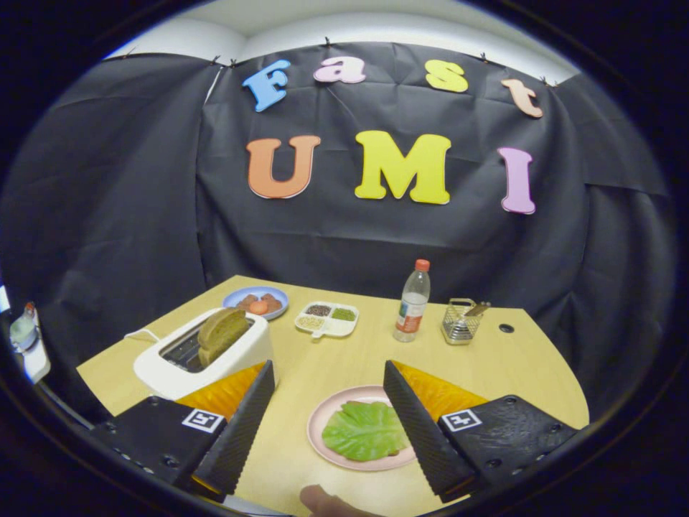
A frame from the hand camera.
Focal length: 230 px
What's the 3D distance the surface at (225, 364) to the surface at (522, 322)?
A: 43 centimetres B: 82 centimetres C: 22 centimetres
B
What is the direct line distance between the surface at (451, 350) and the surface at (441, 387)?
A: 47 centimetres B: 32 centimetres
A
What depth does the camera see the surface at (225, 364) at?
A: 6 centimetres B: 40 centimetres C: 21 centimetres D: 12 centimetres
C
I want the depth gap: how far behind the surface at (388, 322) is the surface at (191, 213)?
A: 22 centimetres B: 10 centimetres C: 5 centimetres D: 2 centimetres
A
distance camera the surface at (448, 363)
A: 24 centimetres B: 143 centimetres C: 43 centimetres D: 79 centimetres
C
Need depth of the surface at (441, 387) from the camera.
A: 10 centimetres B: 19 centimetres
A
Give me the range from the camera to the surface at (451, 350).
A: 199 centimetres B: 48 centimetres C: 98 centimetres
B
